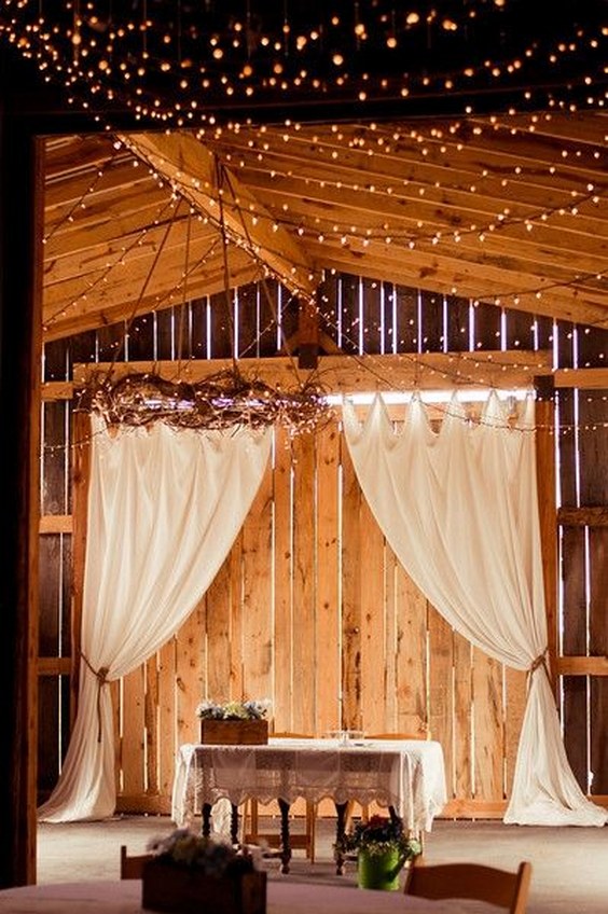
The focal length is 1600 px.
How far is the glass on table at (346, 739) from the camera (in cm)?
961.7
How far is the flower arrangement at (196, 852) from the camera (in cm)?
422.3
